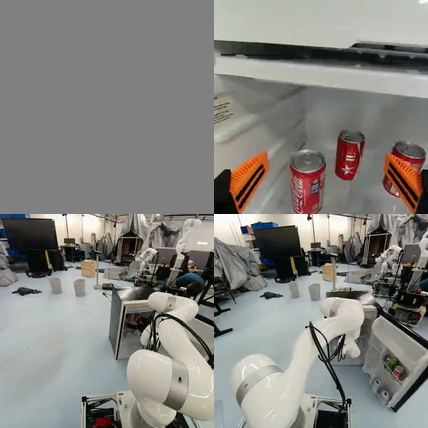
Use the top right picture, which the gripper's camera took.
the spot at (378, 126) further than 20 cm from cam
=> Yes
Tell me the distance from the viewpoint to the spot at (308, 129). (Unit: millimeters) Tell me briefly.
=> Seen from the camera, the spot at (308, 129) lies at a depth of 438 mm.
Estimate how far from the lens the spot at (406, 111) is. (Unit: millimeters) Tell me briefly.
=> Measured from the camera, the spot at (406, 111) is 359 mm away.
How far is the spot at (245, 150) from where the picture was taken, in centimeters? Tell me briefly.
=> Seen from the camera, the spot at (245, 150) lies at a depth of 20.9 cm.
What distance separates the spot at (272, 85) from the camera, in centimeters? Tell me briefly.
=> The spot at (272, 85) sits 25.6 cm from the camera.
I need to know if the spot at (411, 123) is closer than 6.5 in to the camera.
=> No
